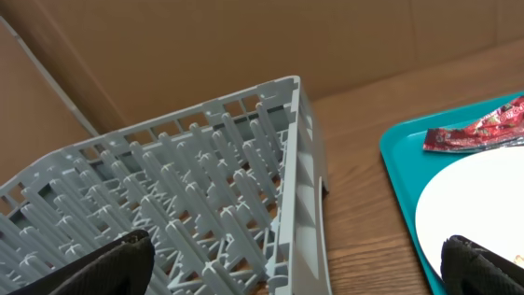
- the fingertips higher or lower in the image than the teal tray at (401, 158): Lower.
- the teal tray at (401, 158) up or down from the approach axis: Down.
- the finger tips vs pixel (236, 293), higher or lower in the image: Higher.
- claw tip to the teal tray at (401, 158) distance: 309 mm.
